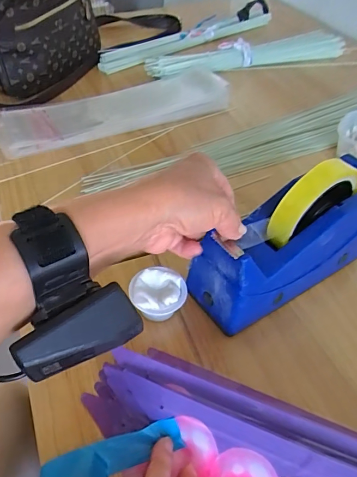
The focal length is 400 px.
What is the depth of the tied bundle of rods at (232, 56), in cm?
74.6
